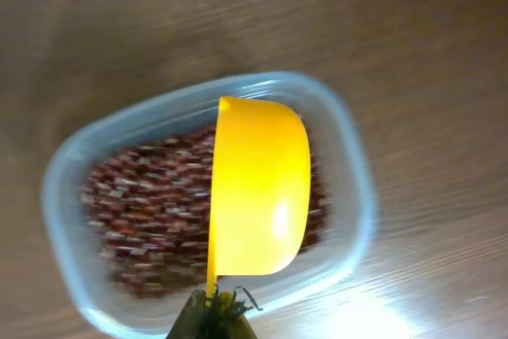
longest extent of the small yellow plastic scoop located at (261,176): 0.054 meters
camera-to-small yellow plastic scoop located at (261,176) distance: 0.093 meters
